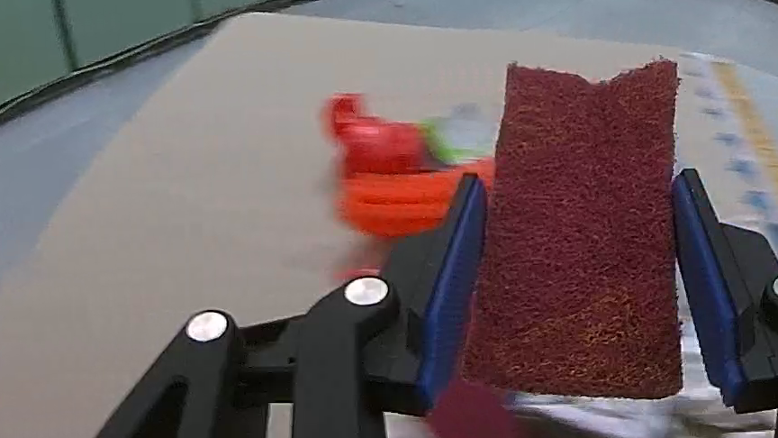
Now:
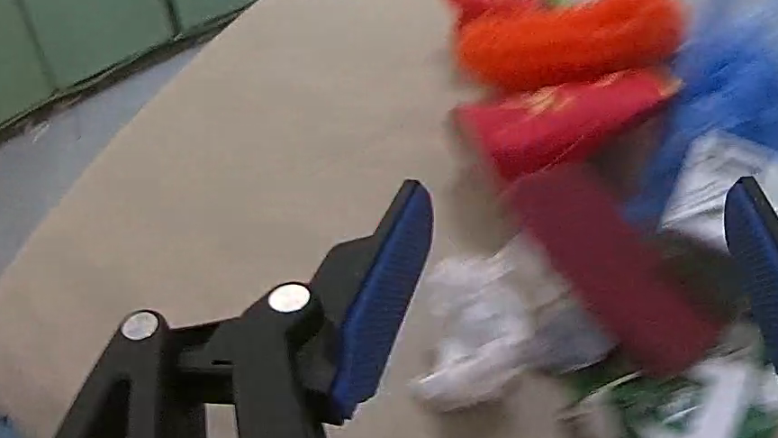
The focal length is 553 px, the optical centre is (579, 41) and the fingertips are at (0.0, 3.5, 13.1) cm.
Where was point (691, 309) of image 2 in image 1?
out of view
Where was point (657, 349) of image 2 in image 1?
out of view
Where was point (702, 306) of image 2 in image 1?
out of view
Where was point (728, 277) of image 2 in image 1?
[576, 437]
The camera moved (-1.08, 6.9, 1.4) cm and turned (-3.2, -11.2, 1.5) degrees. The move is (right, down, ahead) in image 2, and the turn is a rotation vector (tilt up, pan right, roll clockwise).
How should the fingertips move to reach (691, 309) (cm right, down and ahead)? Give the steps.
Match in image 1: out of view, so can't triangulate
Estimated depth ≈ 16.5 cm
Right of the camera ≈ 3.7 cm
Down from the camera ≈ 8.9 cm
Offset = (right, down, depth) - fingertips = (3.7, 8.9, 16.5) - (0.0, 3.5, 13.1) = (3.7, 5.4, 3.4) cm
If I closed now, would that point be between the fingertips? no
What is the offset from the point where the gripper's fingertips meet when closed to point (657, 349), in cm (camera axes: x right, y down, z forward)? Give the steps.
Match in image 1: out of view, so can't triangulate
Estimated depth ≈ 15.2 cm
Right of the camera ≈ 2.4 cm
Down from the camera ≈ 9.6 cm
Offset = (right, down, depth) - fingertips = (2.4, 9.6, 15.2) - (0.0, 3.5, 13.1) = (2.4, 6.1, 2.1) cm
If I closed now, would that point be between the fingertips? no
